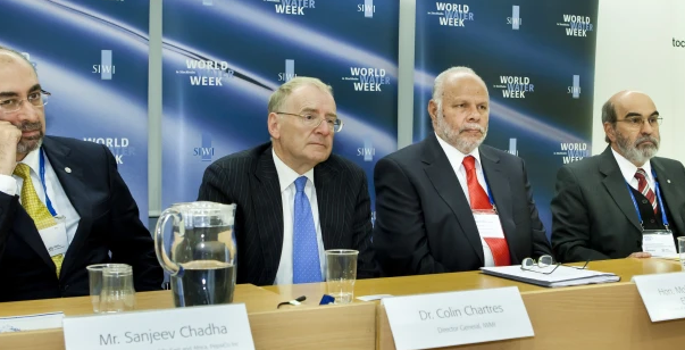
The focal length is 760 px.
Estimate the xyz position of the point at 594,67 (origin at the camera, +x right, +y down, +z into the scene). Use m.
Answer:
(1.51, -0.64, 4.49)

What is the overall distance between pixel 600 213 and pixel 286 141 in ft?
4.31

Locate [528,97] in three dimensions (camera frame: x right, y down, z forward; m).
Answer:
(1.05, -0.44, 4.25)

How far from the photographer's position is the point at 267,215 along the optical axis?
2645mm

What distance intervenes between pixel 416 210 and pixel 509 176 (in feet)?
1.49

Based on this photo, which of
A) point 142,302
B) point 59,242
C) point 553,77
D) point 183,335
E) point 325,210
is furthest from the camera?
point 553,77

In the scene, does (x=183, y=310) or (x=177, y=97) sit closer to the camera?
(x=183, y=310)

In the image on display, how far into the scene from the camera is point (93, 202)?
2.36 m

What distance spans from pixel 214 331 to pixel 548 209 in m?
3.43

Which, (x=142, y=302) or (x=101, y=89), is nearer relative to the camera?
(x=142, y=302)

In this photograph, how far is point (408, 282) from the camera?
1.87 m

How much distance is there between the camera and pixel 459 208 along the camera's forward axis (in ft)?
9.14

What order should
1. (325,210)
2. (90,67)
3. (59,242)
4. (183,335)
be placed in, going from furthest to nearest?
(90,67), (325,210), (59,242), (183,335)

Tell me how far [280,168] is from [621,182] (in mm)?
1434

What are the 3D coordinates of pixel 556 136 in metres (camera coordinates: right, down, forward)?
(1.22, -0.22, 4.30)

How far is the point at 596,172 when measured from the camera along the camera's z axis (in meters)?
3.16

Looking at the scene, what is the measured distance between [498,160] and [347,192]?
660 mm

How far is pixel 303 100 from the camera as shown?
9.37 ft

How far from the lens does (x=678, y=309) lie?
160 cm

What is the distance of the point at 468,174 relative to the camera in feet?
9.69

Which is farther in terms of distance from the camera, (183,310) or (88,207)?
(88,207)

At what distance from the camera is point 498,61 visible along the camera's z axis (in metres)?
4.18

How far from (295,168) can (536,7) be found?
2.14 metres
